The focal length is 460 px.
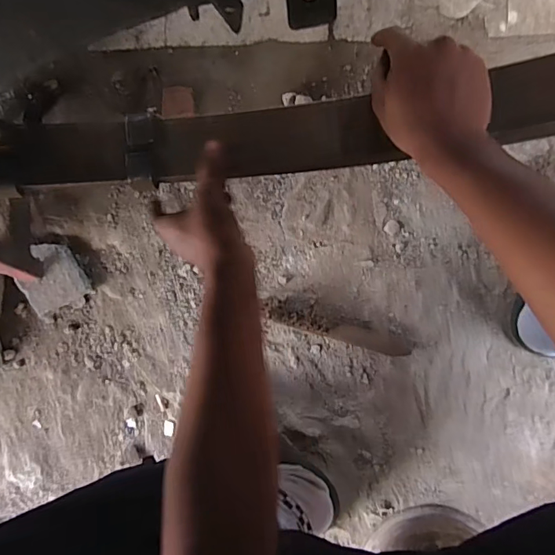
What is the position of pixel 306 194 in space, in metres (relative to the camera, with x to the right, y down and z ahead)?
(0.044, -0.126, 0.705)

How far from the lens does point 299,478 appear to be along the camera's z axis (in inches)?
24.52

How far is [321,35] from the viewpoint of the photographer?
0.72 metres

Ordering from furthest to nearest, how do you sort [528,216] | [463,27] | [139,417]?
[139,417], [463,27], [528,216]

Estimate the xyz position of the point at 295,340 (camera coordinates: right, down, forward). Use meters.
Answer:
(0.027, 0.097, 0.716)

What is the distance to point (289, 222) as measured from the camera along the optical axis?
0.71 meters

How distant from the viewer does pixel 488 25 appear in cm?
68.2

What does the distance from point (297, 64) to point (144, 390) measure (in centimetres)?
58.0

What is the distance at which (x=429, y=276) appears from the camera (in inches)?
26.72

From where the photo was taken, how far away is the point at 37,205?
77.9 cm

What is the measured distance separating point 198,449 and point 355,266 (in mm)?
417

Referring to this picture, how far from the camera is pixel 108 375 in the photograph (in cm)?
78.2

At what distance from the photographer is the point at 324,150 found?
47.1 cm

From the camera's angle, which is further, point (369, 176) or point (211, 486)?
point (369, 176)

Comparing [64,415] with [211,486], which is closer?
[211,486]

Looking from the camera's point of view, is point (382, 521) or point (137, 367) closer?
point (382, 521)

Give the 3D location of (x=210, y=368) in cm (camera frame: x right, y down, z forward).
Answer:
(-5.6, 7.6, 38.8)

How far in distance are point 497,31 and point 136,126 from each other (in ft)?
1.81

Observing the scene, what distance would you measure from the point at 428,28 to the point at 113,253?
1.987 ft

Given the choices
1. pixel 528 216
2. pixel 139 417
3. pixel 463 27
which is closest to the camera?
pixel 528 216

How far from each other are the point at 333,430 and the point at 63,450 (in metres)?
0.47

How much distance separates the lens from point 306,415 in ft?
2.35

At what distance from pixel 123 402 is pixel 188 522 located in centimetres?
49.4
